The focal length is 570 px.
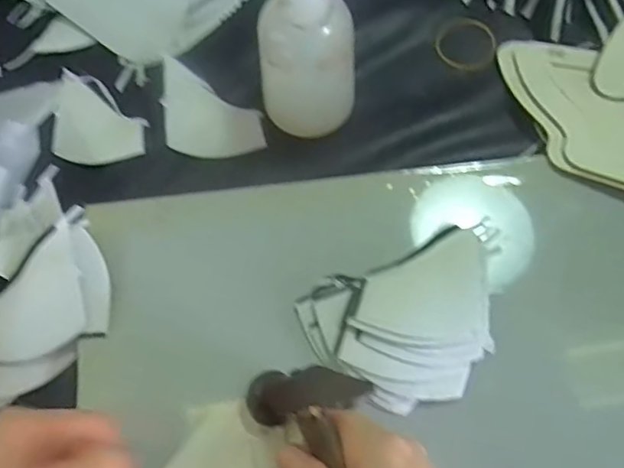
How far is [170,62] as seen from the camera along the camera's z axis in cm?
41.4

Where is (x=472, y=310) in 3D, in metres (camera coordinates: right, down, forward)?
(0.093, 0.045, 0.335)

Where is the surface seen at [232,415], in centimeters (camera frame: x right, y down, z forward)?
(-4.6, 10.5, 32.9)

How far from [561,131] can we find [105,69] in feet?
1.10

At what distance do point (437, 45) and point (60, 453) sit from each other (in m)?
0.37

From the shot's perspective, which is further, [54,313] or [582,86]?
[582,86]

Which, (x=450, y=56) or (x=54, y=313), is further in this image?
(x=450, y=56)

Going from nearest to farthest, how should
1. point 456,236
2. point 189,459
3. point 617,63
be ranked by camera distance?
1. point 189,459
2. point 456,236
3. point 617,63

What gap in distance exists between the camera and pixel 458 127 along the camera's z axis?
1.357 ft

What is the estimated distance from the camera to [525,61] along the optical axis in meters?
0.42

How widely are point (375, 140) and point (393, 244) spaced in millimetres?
85

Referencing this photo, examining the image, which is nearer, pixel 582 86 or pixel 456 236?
pixel 456 236

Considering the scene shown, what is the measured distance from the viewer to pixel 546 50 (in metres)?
0.42

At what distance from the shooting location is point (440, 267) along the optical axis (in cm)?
34.7

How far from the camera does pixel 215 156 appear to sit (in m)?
0.41

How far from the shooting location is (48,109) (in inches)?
16.52

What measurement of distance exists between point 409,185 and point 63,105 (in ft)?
0.86

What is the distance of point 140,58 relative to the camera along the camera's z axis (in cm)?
43.2

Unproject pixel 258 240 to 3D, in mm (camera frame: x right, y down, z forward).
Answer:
(-37, 4, 386)

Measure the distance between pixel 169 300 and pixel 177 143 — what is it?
11.5 cm

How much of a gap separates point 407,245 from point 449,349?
0.253 feet

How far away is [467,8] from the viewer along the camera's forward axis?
1.465 feet

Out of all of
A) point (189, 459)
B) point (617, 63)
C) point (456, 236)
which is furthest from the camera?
point (617, 63)
